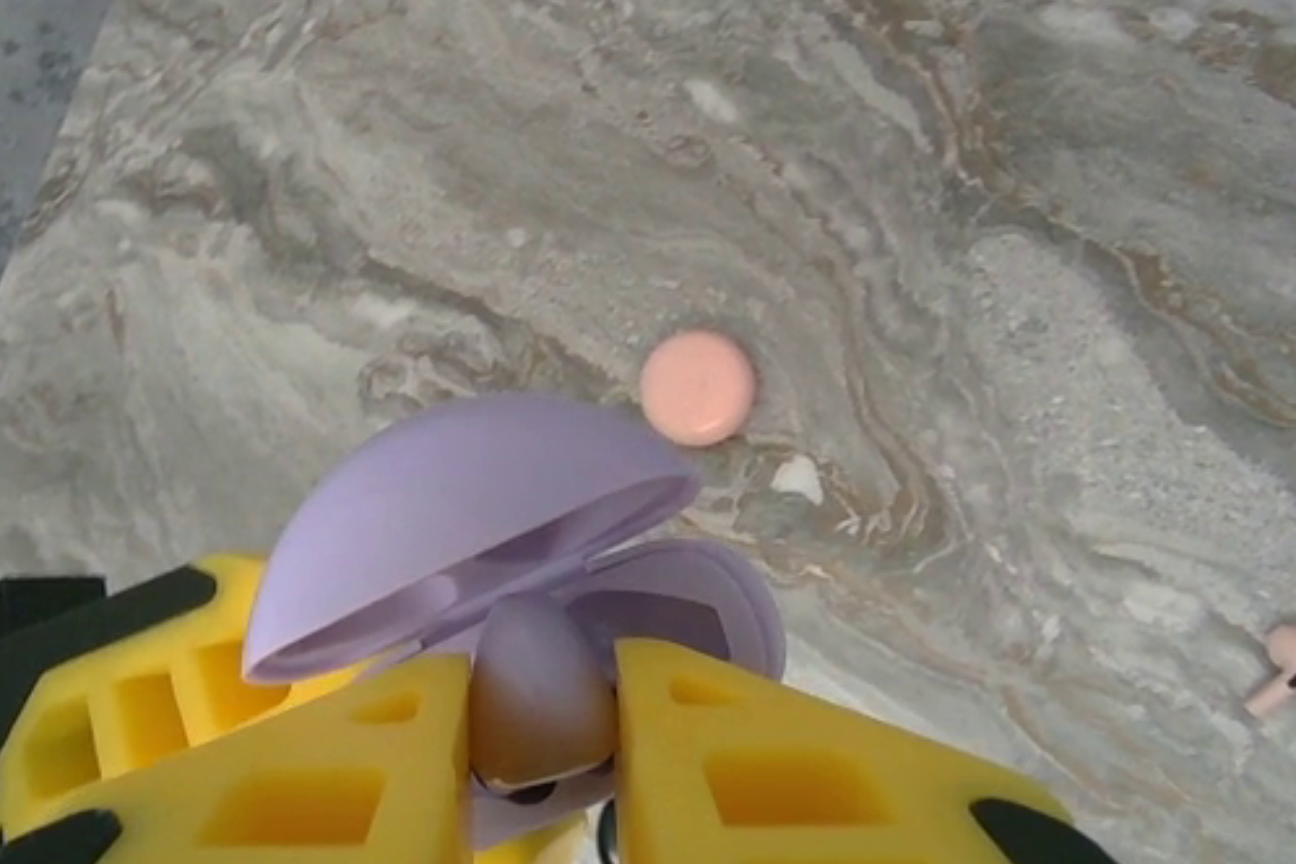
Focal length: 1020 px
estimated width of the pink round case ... 1.9 in
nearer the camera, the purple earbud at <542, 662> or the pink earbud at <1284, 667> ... the purple earbud
